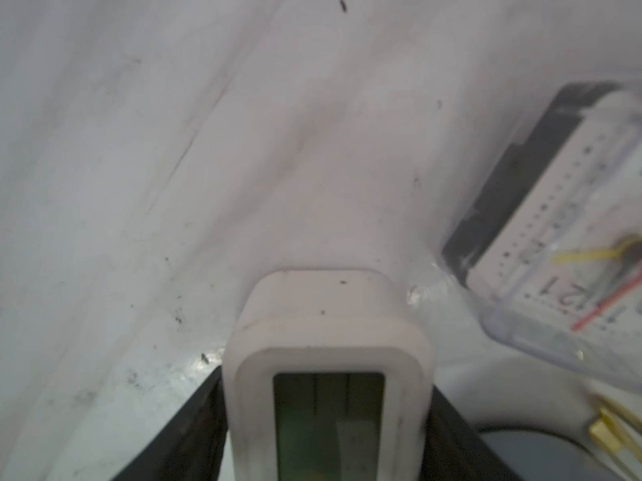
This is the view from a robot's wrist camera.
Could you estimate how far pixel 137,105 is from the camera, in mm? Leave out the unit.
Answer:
78
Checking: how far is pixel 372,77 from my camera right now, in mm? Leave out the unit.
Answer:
75
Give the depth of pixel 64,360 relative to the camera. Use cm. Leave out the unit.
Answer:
10.6
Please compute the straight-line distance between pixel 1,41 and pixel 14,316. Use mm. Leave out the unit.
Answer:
88
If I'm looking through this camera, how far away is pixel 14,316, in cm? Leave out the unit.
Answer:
10.0
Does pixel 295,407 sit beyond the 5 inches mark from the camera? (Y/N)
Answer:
N.
